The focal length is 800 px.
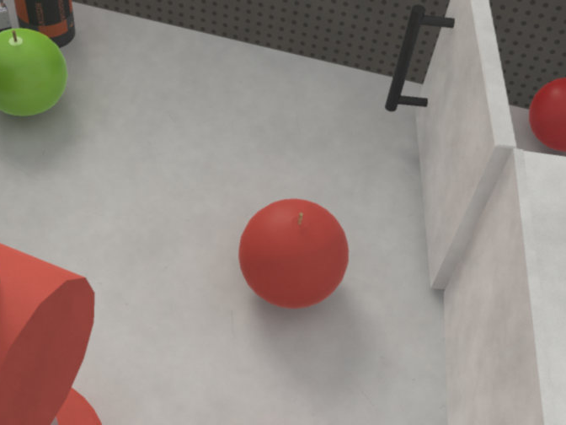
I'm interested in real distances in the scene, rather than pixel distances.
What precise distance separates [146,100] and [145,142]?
52mm

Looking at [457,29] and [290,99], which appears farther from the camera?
[290,99]

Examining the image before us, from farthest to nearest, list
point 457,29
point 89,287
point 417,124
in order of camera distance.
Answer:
point 417,124, point 457,29, point 89,287

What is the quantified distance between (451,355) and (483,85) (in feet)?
0.631

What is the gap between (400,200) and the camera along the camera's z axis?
0.683 m

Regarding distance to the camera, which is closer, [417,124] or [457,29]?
[457,29]

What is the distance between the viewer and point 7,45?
0.653 m

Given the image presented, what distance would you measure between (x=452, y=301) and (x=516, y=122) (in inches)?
9.41

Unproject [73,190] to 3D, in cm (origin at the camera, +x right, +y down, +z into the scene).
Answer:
(-17.2, -1.8, 65.5)

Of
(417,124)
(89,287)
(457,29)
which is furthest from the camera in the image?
(417,124)

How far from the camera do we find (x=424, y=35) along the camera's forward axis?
104.3 cm

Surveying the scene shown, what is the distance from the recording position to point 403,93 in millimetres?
766

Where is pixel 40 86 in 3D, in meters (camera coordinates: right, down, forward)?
(-0.200, -0.104, 0.659)

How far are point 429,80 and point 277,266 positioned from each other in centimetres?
24.8

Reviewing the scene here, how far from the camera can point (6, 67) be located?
0.647 metres

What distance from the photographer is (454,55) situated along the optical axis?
621mm

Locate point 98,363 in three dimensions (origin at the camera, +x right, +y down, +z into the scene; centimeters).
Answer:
(-13.0, 10.6, 56.4)

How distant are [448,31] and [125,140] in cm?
28.7

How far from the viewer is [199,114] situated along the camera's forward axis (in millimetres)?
722

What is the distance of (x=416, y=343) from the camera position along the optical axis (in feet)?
1.966

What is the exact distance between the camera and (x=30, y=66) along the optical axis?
651 mm

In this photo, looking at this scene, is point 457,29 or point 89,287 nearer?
point 89,287

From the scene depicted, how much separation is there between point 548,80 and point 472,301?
60.1 centimetres
